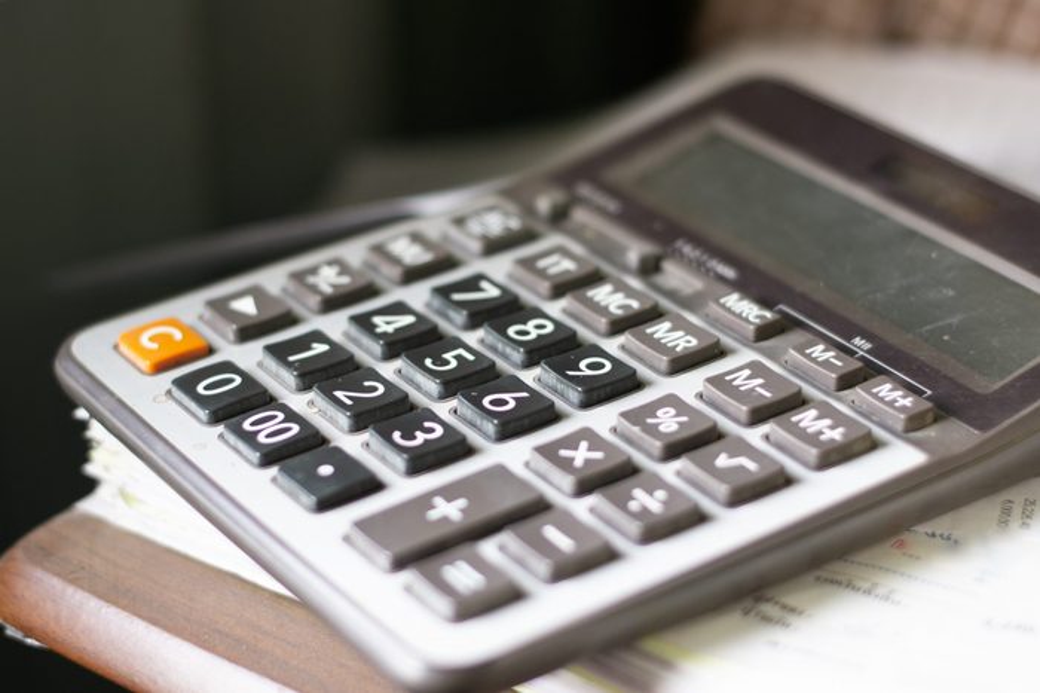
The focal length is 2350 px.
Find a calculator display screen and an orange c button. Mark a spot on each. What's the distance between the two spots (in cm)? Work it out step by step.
Calculator display screen: pixel (847, 253), depth ≈ 48.0 cm
Orange c button: pixel (161, 345), depth ≈ 46.4 cm
Offset across the image ≈ 13.9 cm
Depth offset = 48.0 − 46.4 = 1.6 cm
Distance = √(offset across the image² + depth offset²) = √(13.9² + 1.6²) = 14.0 cm
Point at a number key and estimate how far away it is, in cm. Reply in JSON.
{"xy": [504, 408], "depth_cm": 43.6}
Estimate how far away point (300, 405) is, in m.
0.45
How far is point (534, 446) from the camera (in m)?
0.43
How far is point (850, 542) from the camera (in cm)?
41.5
